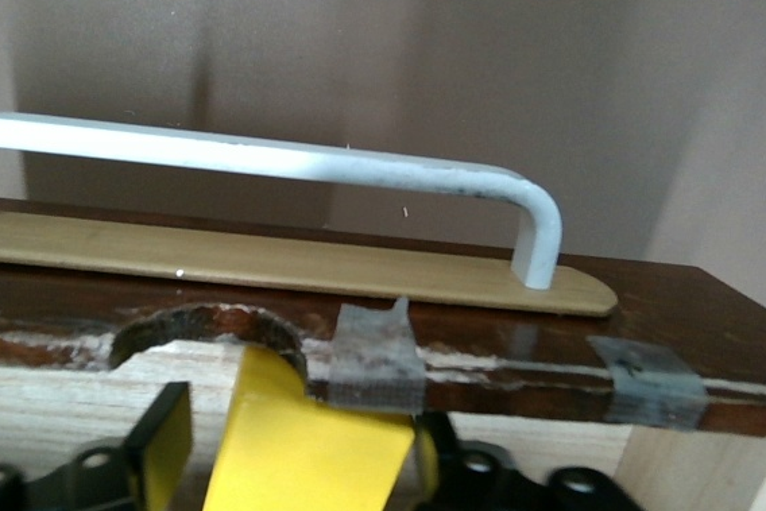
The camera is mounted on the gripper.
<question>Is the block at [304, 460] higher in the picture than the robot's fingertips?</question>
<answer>nope</answer>
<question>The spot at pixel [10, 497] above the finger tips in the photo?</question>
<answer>nope</answer>
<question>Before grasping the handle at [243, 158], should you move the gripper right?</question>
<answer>nope</answer>
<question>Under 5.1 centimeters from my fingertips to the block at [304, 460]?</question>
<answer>yep</answer>
